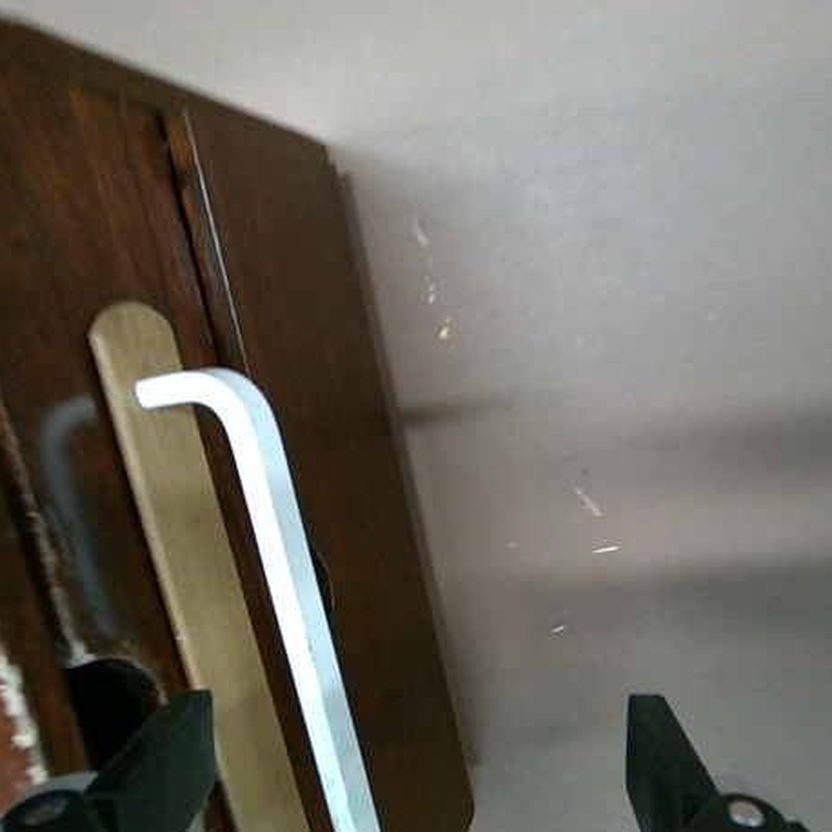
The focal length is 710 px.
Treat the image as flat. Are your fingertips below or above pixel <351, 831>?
above
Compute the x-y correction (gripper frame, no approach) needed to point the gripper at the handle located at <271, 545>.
left 3.8 centimeters / up 3.6 centimeters
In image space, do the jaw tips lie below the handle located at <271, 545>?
yes
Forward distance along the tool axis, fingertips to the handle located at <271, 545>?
around 1.3 centimeters
